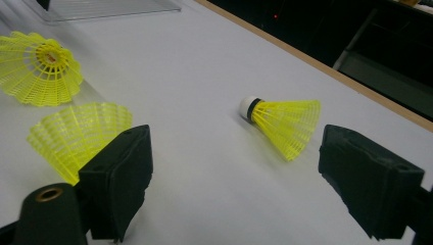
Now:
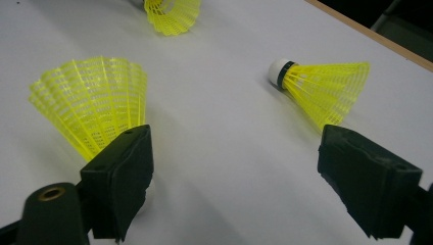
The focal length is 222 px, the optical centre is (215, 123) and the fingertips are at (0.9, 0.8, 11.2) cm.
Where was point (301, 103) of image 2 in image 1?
[268, 134]
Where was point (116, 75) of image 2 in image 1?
[106, 116]
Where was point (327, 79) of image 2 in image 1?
[288, 113]
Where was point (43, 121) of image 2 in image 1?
[37, 163]
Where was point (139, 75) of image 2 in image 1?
[125, 115]
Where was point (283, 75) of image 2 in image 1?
[251, 110]
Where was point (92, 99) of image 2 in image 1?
[85, 138]
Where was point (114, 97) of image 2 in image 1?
[104, 135]
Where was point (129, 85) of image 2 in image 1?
[116, 124]
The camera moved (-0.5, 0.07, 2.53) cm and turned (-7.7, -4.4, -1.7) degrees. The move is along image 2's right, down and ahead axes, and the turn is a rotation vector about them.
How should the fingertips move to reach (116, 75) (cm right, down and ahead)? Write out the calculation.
Same point in image 1: (106, 116)
Lens distortion: small
Without the rotation = (106, 116) rotated by (7.7, 4.4, 1.7) degrees = (126, 84)
Disparity in x = 126 - 116 = 10 px
Pixels from centre = 126 - 215 = -89 px
Depth = (focal length × move right - pixels from centre × move ahead) / disparity = (222 × (-0.5) - (-89) × 2.53) / 10 = (-111 - (-225.17)) / 10 = 114.17 / 10 = 11.4 cm
Right of the camera = (x - centre x) × depth / focal length = (116 - 215) × 11.4 / 222 = -5.1 cm
Down from the camera = (y - centre y) × depth / focal length = (75 - 123) × 11.4 / 222 = -2.5 cm
Offset = (right, down, depth) - fingertips = (-5.1, -2.5, 11.4) - (0.9, 0.8, 11.2) = (-6.0, -3.3, 0.2) cm
Would the fingertips close on that exact spot? no
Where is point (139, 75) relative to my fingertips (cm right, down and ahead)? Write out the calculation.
Same point in image 1: (125, 115)
Lens distortion: small
Without the rotation = (125, 115) rotated by (7.7, 4.4, 1.7) degrees = (144, 83)
Disparity in y = 83 - 75 = 8 px, too small to triangulate
Estimated depth ≈ 13.1 cm
Right of the camera = (x - centre x) × depth / focal length = (139 - 215) × 13.1 / 222 = -4.5 cm
Down from the camera = (y - centre y) × depth / focal length = (75 - 123) × 13.1 / 222 = -2.8 cm
Offset = (right, down, depth) - fingertips = (-4.5, -2.8, 13.1) - (0.9, 0.8, 11.2) = (-5.4, -3.6, 1.9) cm
Would the fingertips close on that exact spot? no
